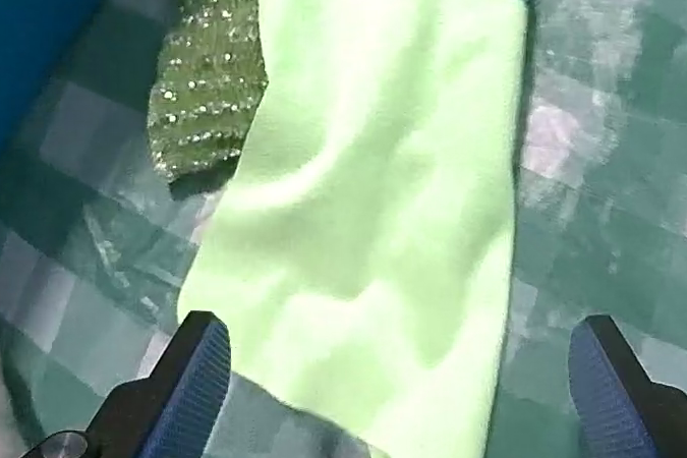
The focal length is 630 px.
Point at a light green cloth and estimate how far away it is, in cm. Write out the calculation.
Pixel: (357, 246)
Endpoints: (245, 145), (513, 192)
Size in pixels = √((513 - 245)² + (192 - 145)²) = 272 px
True size ≈ 7.5 cm
Depth = focal length · true size / size in pixels = 630 · 7.5 / 272 = 17.4 cm
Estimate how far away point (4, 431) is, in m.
0.157
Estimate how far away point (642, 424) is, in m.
0.081
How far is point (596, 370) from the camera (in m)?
0.104
